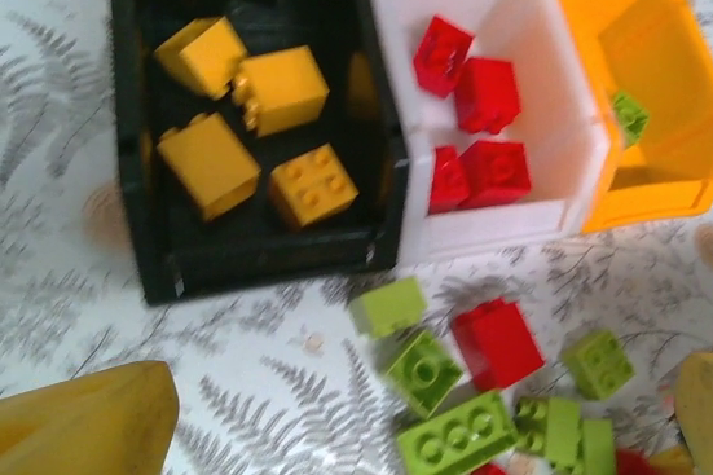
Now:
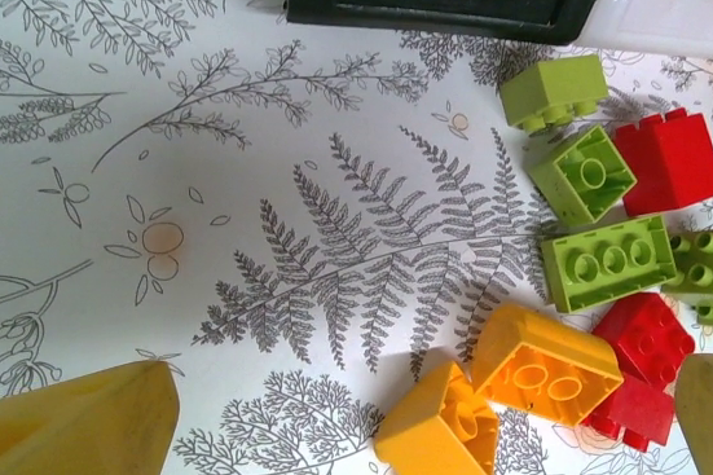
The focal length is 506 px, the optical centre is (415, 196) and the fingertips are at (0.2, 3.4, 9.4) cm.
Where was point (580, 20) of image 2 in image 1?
[391, 255]
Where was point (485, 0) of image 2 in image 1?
[310, 258]
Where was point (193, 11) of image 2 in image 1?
[78, 299]
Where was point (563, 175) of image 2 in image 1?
[398, 380]
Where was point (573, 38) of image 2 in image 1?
[392, 265]
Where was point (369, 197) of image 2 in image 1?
[237, 425]
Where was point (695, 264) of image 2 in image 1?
[530, 431]
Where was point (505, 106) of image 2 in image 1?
[354, 319]
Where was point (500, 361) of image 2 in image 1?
out of view
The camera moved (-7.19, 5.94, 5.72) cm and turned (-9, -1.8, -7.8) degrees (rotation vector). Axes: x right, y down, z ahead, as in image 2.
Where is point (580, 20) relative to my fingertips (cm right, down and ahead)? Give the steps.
Same point in image 1: (391, 255)
Lens distortion: small
With the camera's turn undone = (391, 255) rotated by (9, 1.8, 7.8) degrees = (405, 173)
Parallax in x = 405 - 580 = -175 px
Pixels from centre = 405 - 415 = -10 px
Depth = (focal length × move right - pixels from centre × move ahead) / parallax = (506 × (-7.19) - (-10) × 5.72) / (-175) = (-3638.14 - (-57.2)) / (-175) = -3580.94 / (-175) = 20.5 cm
Right of the camera = (x - centre x) × depth / focal length = (580 - 415) × 20.5 / 506 = 6.7 cm
Down from the camera = (y - centre y) × depth / focal length = (20 - 196) × 20.5 / 506 = -7.1 cm
From the fingertips = (right, down, depth) - fingertips = (6.7, -7.1, 20.5) - (0.2, 3.4, 9.4) = (6.5, -10.5, 11.1) cm
Would the fingertips close on that exact spot? no
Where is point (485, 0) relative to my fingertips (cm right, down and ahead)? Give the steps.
Same point in image 1: (310, 258)
Lens distortion: small
With the camera's turn undone = (310, 258) rotated by (9, 1.8, 7.8) degrees = (325, 165)
Parallax in y = 165 - 0 = 165 px
Pixels from centre = 165 - 196 = -31 px
Depth = (focal length × move down - pixels from centre × move ahead) / parallax = (506 × 5.94 - (-31) × 5.72) / 165 = (3005.64 - (-177.32)) / 165 = 3182.96 / 165 = 19.3 cm
Right of the camera = (x - centre x) × depth / focal length = (485 - 415) × 19.3 / 506 = 2.7 cm
Down from the camera = (y - centre y) × depth / focal length = (0 - 196) × 19.3 / 506 = -7.5 cm
From the fingertips = (right, down, depth) - fingertips = (2.7, -7.5, 19.3) - (0.2, 3.4, 9.4) = (2.5, -10.9, 9.9) cm
Would the fingertips close on that exact spot? no
